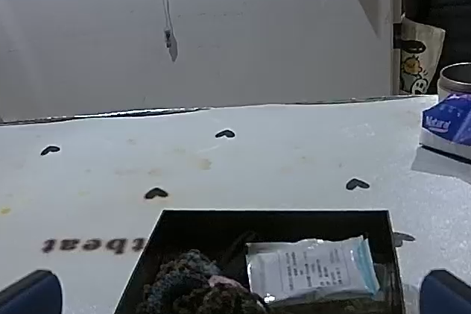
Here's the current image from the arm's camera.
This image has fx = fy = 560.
Query: Does the blue tissue pack located at <463, 126> fall inside the right half of the frame?
Result: yes
Query: From the camera's viewpoint, should the plastic packet located at <301, 271> be moved left or right to close the sideways gap to the blue tissue pack located at <463, 126>?
Result: right
